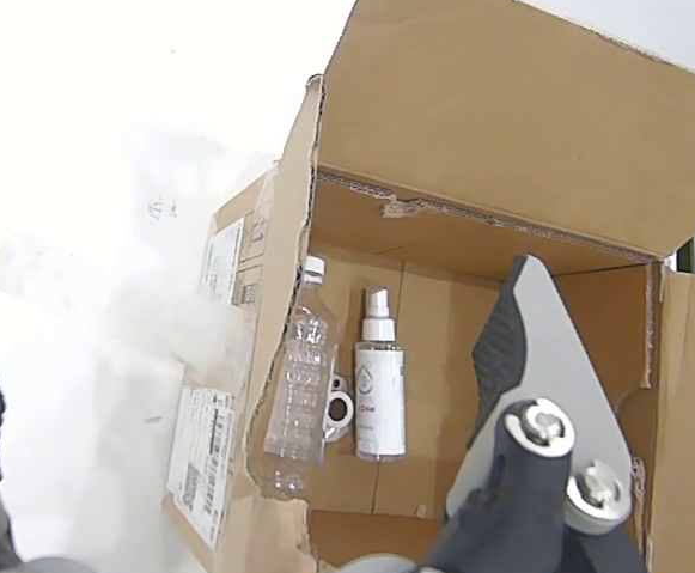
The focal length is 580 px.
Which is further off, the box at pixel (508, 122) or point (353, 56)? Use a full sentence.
In terms of distance to the camera, between the box at pixel (508, 122) and point (353, 56) the larger belongs to the box at pixel (508, 122).
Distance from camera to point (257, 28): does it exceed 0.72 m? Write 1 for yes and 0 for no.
0
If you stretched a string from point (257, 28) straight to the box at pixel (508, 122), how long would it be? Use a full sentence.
The real-world distance between point (257, 28) and the box at pixel (508, 122) is approximately 0.267 m.
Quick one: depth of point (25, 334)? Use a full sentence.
In this image, the depth of point (25, 334) is roughly 0.392 m.
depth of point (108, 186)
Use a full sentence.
The range from the camera to point (108, 186) is 0.427 m.
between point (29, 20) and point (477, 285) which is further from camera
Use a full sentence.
Comparing point (477, 285) and point (29, 20), the more distant object is point (477, 285).
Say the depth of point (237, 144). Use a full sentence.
From where the picture was taken, point (237, 144) is about 0.483 m away.
